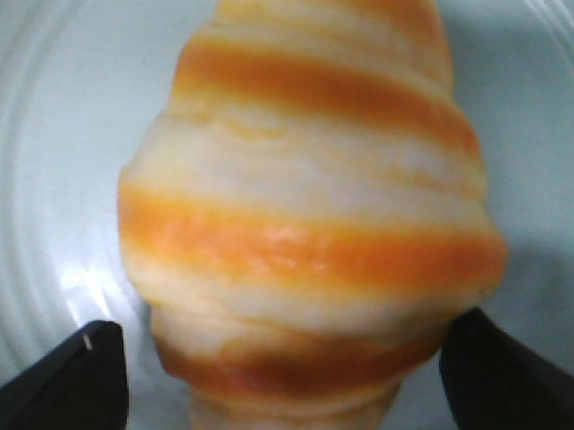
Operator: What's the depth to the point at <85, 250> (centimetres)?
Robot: I'd estimate 13.5 centimetres.
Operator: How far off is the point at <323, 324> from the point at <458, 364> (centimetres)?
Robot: About 3.5 centimetres.
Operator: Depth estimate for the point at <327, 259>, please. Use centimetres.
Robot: Close to 8.7 centimetres.
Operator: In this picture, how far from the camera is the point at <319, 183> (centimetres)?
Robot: It's roughly 8.8 centimetres from the lens.
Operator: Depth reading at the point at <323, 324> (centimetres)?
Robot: About 9.1 centimetres from the camera.
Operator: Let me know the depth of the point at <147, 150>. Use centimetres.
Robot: 10.4 centimetres.
